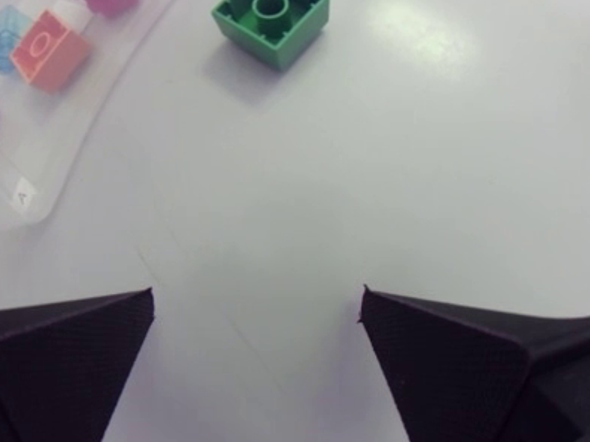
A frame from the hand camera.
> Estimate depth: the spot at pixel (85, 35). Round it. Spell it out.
Thirteen centimetres.
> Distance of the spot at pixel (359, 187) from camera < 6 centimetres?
No.
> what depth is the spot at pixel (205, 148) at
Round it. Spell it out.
Thirteen centimetres.
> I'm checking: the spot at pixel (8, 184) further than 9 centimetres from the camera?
Yes.
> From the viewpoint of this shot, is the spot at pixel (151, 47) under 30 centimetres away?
Yes.
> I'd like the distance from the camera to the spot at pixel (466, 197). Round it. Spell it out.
Twelve centimetres.
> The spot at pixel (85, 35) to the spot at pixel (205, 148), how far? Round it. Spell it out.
Ten centimetres.
